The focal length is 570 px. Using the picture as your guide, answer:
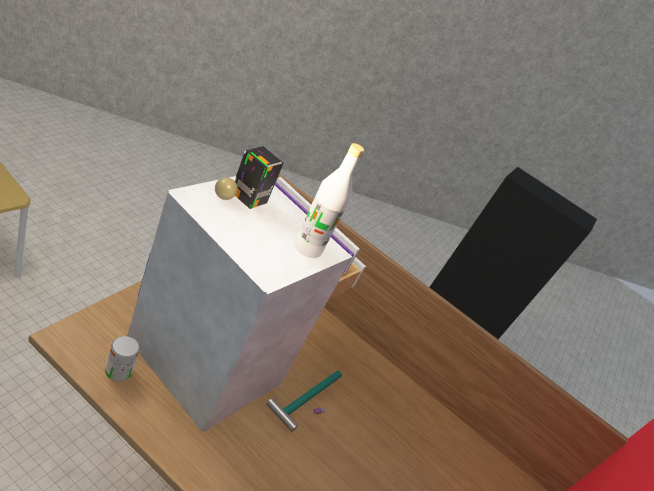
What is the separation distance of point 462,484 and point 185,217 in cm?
117.1

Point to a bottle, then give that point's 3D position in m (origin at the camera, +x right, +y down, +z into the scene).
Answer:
[328, 207], at (0.003, -0.087, 1.302)

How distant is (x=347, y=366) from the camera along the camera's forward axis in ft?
6.363

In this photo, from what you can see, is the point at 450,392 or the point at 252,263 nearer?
the point at 252,263

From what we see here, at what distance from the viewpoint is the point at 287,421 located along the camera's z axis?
1.649m

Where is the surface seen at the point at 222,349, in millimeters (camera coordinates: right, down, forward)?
(-254, 252, 1386)

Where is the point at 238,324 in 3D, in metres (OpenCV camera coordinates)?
(-0.206, 0.183, 1.323)

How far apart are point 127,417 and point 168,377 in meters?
0.149

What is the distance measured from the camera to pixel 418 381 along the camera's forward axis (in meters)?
2.002

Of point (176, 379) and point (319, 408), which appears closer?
point (176, 379)

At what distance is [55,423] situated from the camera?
2.245m

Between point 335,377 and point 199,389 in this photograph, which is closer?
point 199,389

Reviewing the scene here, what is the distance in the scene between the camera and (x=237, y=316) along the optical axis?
4.321 feet

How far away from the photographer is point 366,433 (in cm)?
175.8

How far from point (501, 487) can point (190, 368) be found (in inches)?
41.72

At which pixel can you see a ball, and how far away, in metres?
[226,188], 1.394 metres

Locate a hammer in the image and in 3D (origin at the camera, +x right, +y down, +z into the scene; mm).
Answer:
[300,401], at (-80, 470, 1719)

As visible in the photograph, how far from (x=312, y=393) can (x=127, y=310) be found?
24.57 inches

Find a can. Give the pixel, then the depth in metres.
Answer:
(122,358), 1.499 metres

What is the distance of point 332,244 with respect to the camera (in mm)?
1471

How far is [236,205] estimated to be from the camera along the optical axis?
56.48 inches
